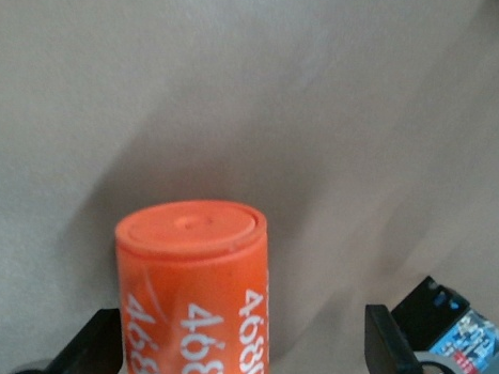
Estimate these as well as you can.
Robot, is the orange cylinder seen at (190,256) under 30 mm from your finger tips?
nope
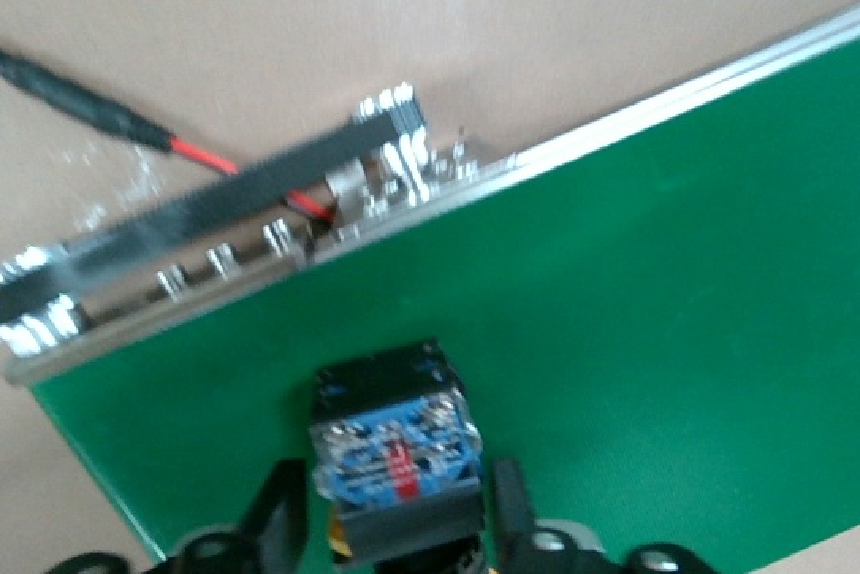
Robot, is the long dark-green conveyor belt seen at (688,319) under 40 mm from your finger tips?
nope
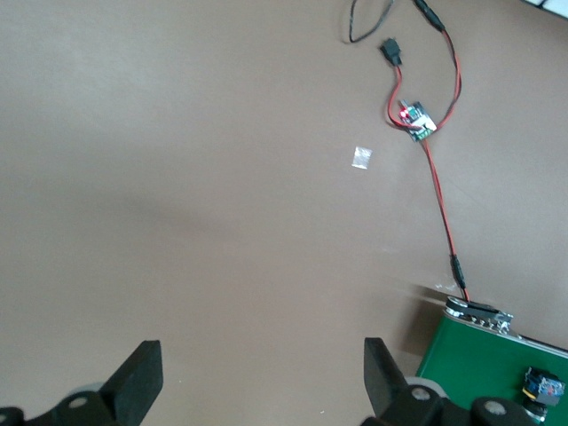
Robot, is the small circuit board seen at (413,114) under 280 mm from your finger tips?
nope
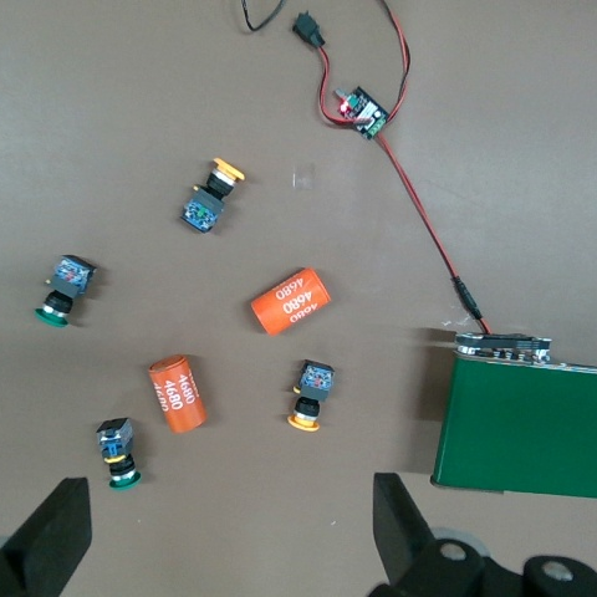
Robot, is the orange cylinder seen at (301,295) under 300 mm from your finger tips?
nope
